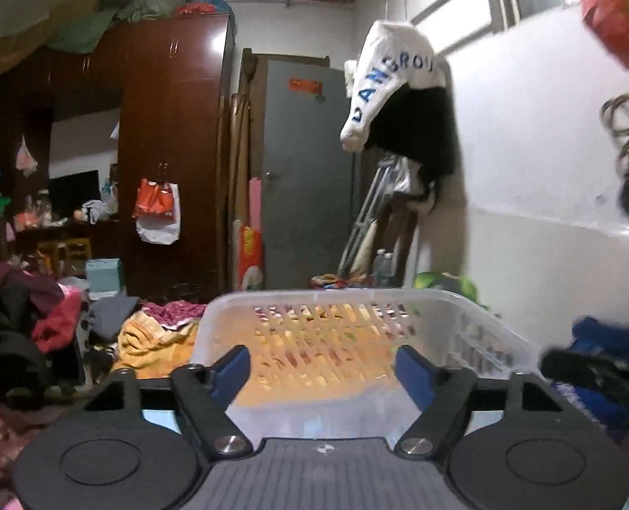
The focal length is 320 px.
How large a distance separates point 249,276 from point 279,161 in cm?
95.3

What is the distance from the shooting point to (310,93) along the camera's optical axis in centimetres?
237.8

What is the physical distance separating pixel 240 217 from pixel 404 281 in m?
1.456

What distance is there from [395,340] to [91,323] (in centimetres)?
109.0

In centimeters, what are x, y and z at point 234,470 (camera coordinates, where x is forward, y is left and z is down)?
(5.2, 1.7, 4.3)

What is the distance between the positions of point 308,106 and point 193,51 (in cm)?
103.9

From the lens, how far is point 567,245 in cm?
63.6

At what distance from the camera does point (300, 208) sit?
259.8 cm

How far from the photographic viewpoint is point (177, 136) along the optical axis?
1994mm

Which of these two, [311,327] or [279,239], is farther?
[279,239]

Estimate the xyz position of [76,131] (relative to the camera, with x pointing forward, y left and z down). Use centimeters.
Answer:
(219.9, 225.7, -122.3)

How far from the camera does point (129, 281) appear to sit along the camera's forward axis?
2.127 metres

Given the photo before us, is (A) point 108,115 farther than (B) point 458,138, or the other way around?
(A) point 108,115

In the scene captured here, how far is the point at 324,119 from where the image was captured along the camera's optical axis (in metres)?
2.459

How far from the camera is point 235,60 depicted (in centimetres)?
237.7

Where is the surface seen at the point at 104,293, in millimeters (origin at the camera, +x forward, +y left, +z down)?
(1937, 1540, 250)

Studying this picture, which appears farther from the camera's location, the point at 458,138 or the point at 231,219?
the point at 231,219

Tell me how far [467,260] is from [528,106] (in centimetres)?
62.1

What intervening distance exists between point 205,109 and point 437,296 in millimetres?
2168

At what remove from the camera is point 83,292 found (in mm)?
810

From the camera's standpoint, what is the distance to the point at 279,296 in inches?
12.97

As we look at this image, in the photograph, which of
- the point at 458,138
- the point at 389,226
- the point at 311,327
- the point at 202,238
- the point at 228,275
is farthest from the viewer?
the point at 228,275

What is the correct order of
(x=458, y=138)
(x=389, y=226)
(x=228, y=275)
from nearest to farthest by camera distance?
(x=458, y=138) → (x=389, y=226) → (x=228, y=275)
